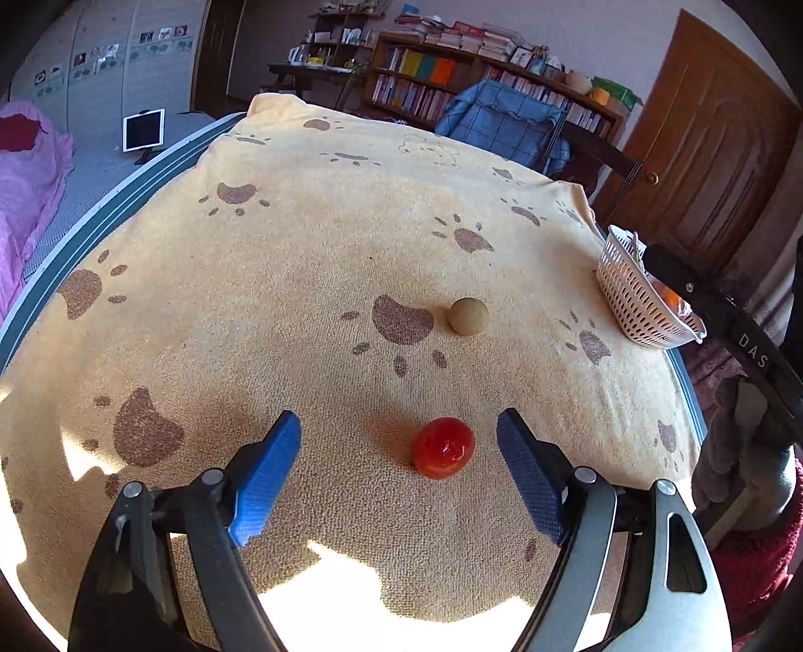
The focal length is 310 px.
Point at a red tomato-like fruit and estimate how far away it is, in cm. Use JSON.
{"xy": [444, 442], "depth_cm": 12.9}
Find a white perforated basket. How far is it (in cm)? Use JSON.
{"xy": [642, 313], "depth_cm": 24.9}
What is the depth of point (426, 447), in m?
0.130
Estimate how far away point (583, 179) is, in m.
1.048
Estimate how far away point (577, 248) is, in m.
0.378
